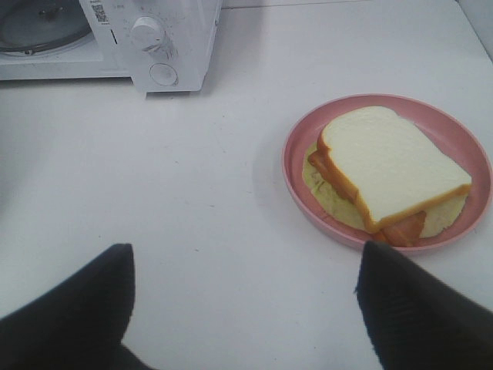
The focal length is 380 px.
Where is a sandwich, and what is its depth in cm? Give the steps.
Position in the image: (375, 173)
Endpoints: (325, 126), (440, 231)
Size in the image = sqrt((440 - 325)^2 + (231 - 126)^2) = 156 px
True size: about 15.0 cm
Depth = focal length * true size / size in the image = 380 * 15.0 / 156 = 36.5 cm
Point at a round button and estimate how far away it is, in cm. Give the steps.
Position in the image: (163, 73)
Endpoints: (150, 74), (176, 74)
Size in the image = 176 - 150 = 26 px
True size: about 3.5 cm
Depth = focal length * true size / size in the image = 380 * 3.5 / 26 = 51.2 cm
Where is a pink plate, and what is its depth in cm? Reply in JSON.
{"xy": [449, 135], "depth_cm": 43.6}
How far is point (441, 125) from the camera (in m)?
0.440
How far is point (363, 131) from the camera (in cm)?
40.5
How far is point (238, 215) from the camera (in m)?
0.415
